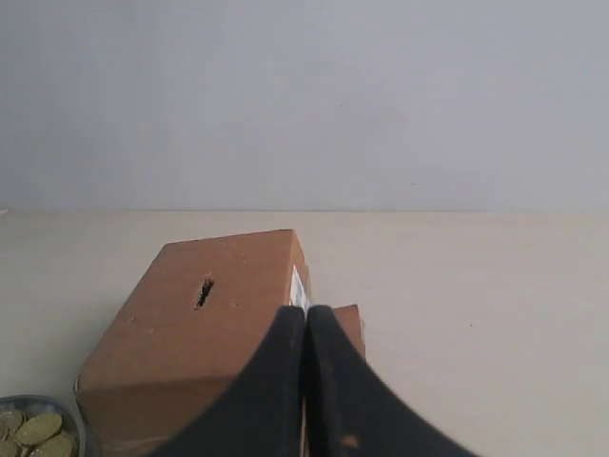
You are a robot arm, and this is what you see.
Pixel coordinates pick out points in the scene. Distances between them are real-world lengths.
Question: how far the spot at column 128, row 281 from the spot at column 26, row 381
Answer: about 7.0 inches

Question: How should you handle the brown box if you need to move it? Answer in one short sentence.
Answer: Grip it gently by its sides so that you don't crush or dent it.

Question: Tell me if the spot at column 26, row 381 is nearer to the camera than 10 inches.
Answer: no

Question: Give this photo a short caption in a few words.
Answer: Slotted brown box beside gold discs

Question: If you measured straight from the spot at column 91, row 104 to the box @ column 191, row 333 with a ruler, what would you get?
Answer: about 22.5 inches

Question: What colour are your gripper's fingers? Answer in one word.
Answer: Black

